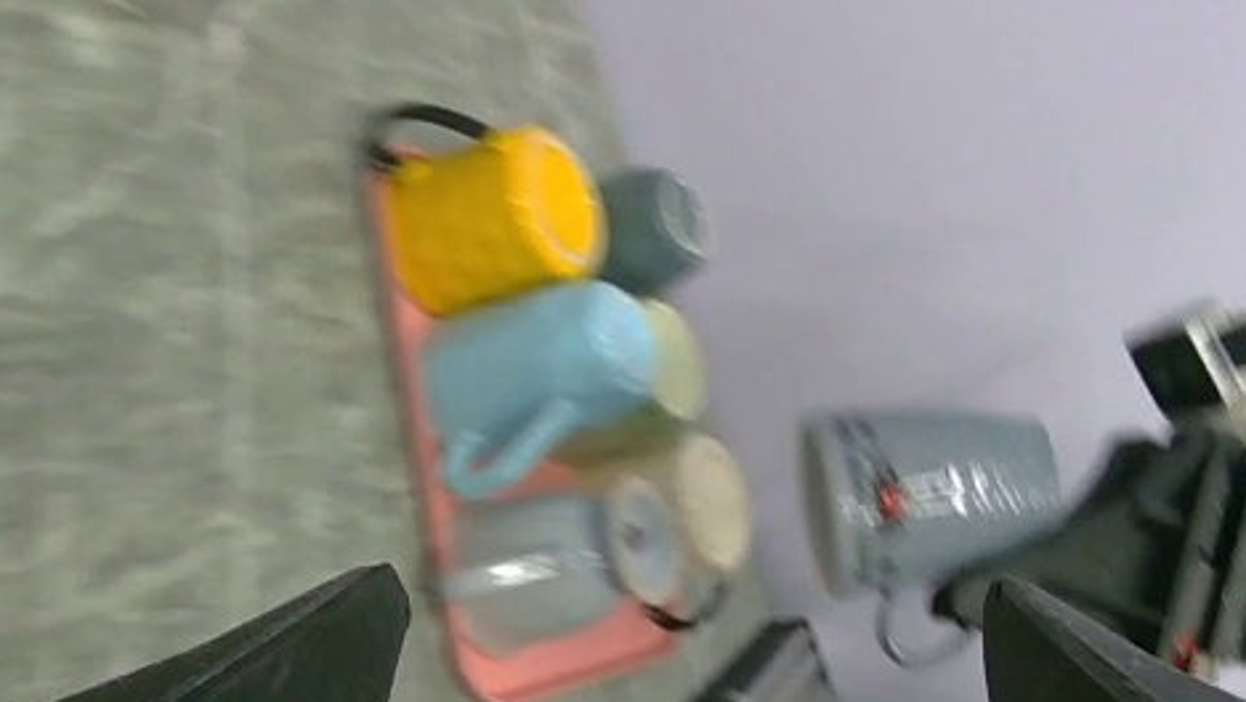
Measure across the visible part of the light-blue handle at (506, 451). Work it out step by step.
Real size ≈ 7.3 cm
Endpoints: (445, 475), (582, 424)
Size in pixels = √((582 - 445)² + (475 - 424)²) = 146 px
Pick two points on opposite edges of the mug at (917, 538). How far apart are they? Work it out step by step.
Real size ≈ 8.3 cm
Endpoints: (811, 538), (1029, 538)
Size in pixels = 1029 - 811 = 218 px
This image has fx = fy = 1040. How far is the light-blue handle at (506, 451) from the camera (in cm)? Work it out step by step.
Distance = focal length × real size / size in pixels = 1040 × 7.3 / 146 = 52.0 cm
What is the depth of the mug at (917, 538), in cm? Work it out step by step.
Distance = focal length × real size / size in pixels = 1040 × 8.3 / 218 = 39.6 cm
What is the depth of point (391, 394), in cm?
53.0
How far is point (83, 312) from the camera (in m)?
0.39
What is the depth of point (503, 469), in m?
0.51
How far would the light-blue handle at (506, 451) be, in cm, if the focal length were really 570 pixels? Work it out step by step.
Distance = focal length × real size / size in pixels = 570 × 7.3 / 146 = 28.5 cm
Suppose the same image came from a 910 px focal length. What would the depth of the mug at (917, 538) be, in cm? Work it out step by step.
Distance = focal length × real size / size in pixels = 910 × 8.3 / 218 = 34.6 cm
